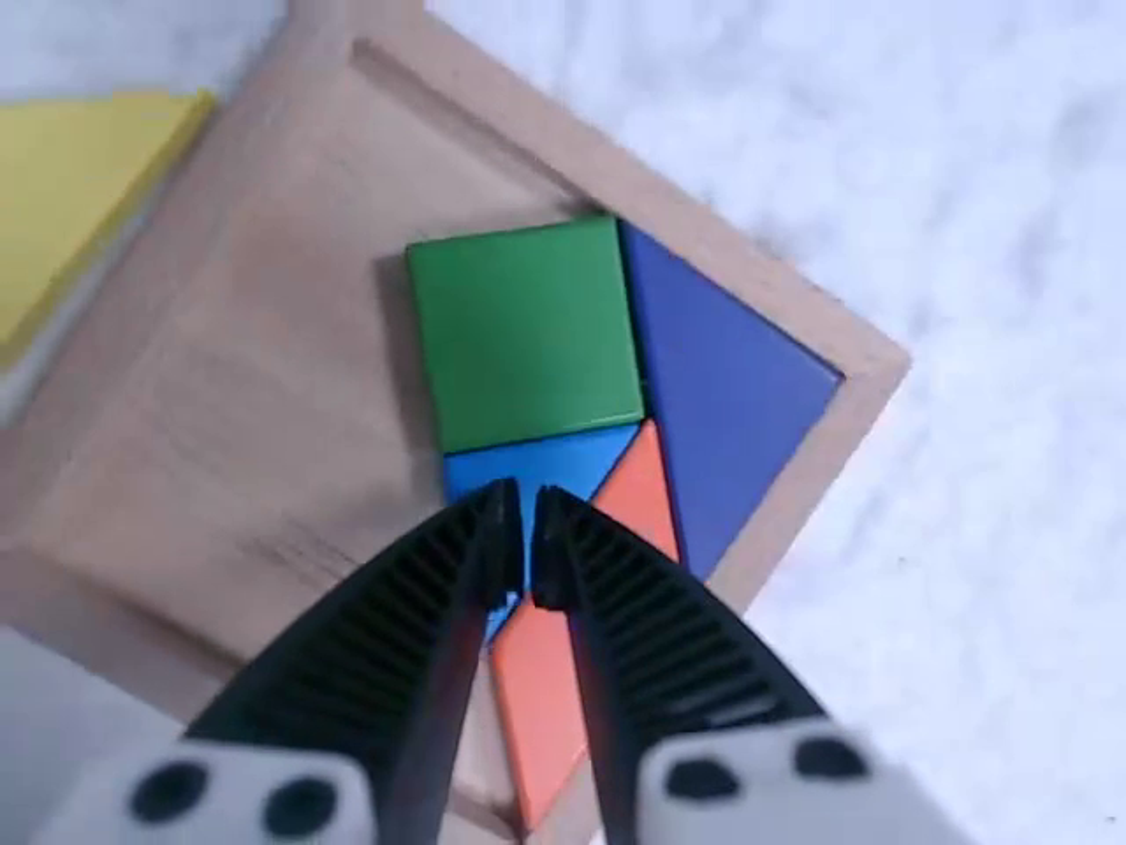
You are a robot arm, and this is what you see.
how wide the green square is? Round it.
3 cm
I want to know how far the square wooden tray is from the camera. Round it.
14 cm
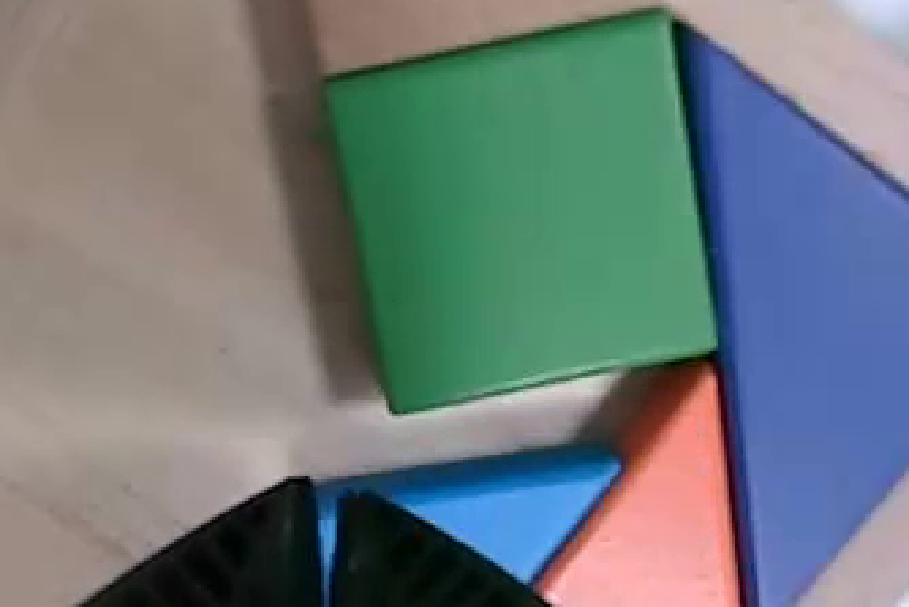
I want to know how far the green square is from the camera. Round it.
12 cm
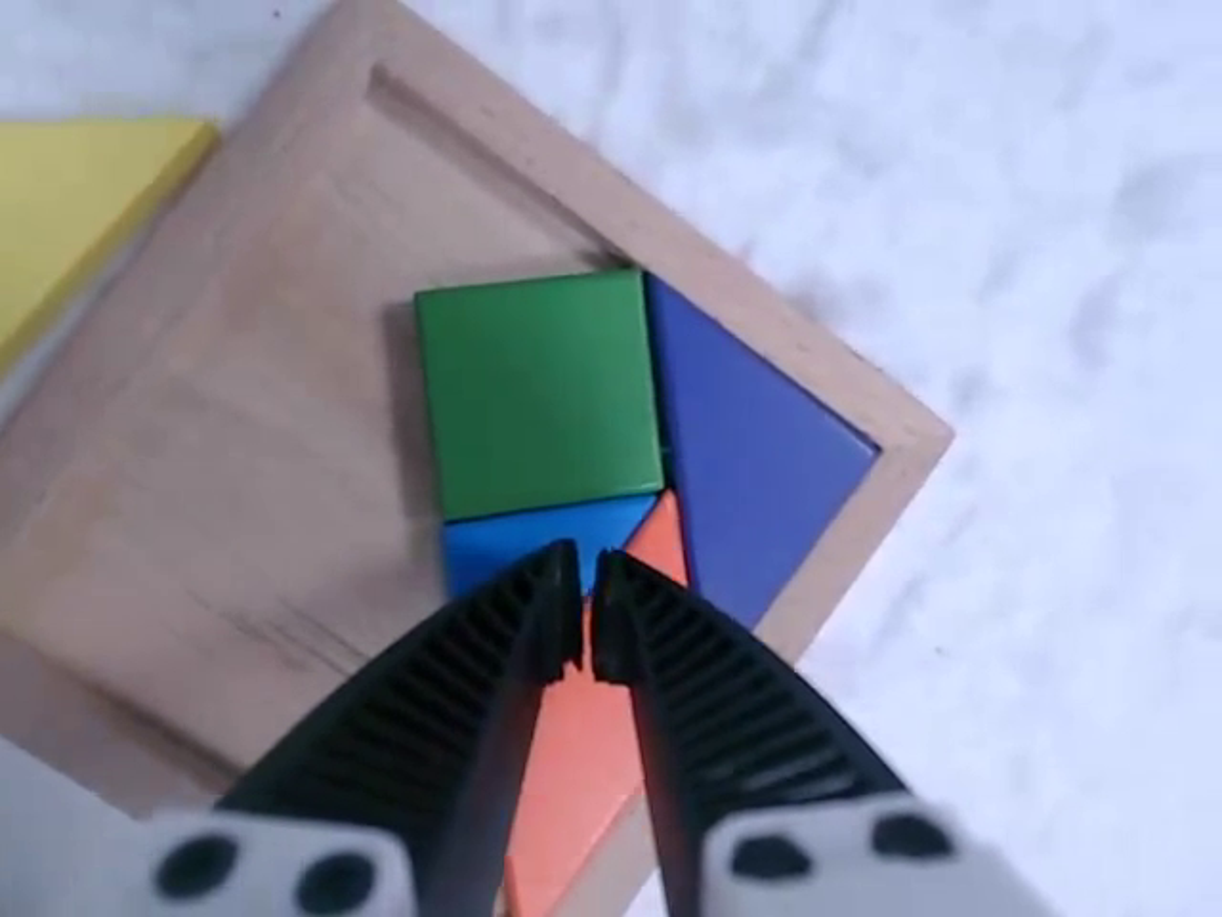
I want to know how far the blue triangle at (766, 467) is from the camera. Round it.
14 cm
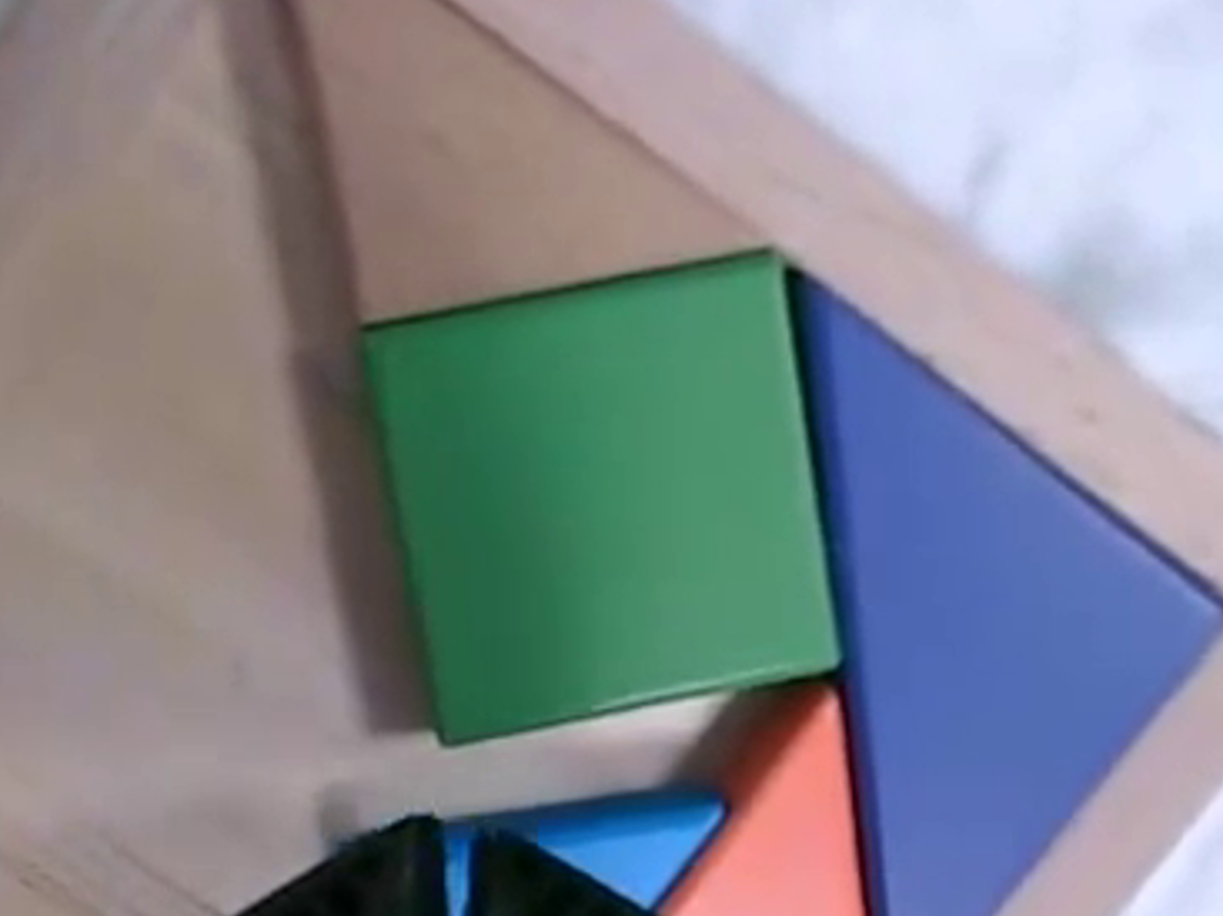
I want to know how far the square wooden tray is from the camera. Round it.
13 cm
